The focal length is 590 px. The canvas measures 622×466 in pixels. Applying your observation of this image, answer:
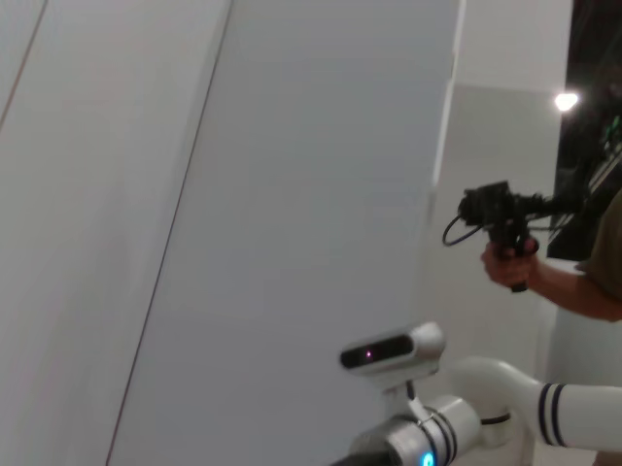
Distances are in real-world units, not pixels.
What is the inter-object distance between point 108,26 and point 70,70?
0.087 metres

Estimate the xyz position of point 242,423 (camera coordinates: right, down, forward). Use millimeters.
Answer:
(-82, 249, 784)

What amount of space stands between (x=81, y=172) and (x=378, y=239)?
0.400 meters

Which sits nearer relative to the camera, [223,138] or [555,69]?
[223,138]

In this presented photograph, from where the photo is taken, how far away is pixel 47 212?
609 millimetres

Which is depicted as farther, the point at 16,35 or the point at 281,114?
the point at 281,114

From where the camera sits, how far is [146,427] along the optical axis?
79.6 cm

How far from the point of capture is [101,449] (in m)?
0.782

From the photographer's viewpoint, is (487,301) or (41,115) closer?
(41,115)

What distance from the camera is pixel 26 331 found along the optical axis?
1.976 feet

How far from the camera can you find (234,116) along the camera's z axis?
91.0 cm

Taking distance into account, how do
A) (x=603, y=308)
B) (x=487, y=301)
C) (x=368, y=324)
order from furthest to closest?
(x=487, y=301) → (x=603, y=308) → (x=368, y=324)

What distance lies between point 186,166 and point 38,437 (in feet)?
1.387

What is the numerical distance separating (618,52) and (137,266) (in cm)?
494.8

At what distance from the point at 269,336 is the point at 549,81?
163.6 centimetres

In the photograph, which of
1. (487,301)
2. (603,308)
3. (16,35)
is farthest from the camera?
(487,301)

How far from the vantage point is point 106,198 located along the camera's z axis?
0.709m

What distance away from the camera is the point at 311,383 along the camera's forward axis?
785mm

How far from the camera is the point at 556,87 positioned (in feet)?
6.610

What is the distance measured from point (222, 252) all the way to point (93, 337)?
21.1 cm

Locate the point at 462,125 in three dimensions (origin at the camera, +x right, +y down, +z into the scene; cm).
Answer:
(53.4, -37.4, 201.7)

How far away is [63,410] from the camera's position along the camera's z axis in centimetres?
68.7

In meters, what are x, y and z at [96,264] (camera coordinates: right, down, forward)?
(-0.246, 0.034, 0.706)
